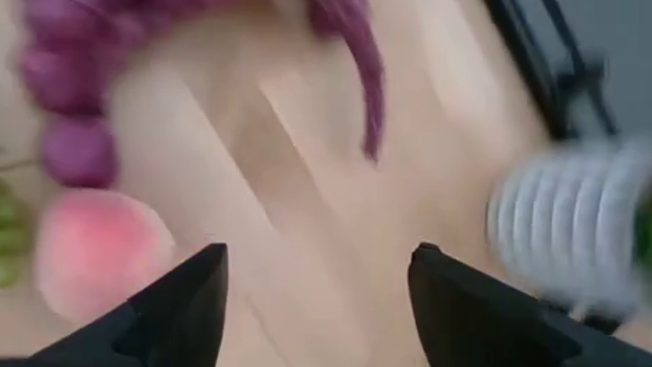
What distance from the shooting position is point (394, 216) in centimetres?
38.8

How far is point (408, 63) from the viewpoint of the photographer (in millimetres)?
401

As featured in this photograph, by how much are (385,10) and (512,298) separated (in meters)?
0.355

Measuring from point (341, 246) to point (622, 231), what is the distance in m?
0.207

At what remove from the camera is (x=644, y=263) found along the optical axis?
0.342 metres

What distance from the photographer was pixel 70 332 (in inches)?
10.81

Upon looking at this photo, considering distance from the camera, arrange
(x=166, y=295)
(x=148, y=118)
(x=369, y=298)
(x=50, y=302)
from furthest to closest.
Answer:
(x=369, y=298), (x=148, y=118), (x=50, y=302), (x=166, y=295)

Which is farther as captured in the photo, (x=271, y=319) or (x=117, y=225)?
(x=271, y=319)

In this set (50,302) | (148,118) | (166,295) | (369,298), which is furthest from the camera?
(369,298)

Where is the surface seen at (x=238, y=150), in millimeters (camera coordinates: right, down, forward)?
(-65, -24, 330)

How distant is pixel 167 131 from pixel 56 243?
0.114 meters

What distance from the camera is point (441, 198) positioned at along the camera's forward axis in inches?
16.16

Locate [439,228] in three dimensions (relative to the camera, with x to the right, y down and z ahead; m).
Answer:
(0.099, 0.040, 0.408)

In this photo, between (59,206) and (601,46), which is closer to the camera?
(59,206)

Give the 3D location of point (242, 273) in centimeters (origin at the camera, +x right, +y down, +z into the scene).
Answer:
(-6.2, 6.6, 32.8)

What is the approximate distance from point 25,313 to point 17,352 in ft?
0.079

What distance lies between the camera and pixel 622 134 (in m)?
0.502

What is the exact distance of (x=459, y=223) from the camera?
0.418m

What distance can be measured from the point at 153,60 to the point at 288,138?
0.113m

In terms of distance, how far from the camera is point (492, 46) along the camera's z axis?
0.445m

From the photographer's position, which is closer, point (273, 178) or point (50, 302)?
point (50, 302)

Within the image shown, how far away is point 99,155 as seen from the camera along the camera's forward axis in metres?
0.244

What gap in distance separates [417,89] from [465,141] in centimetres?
6.6
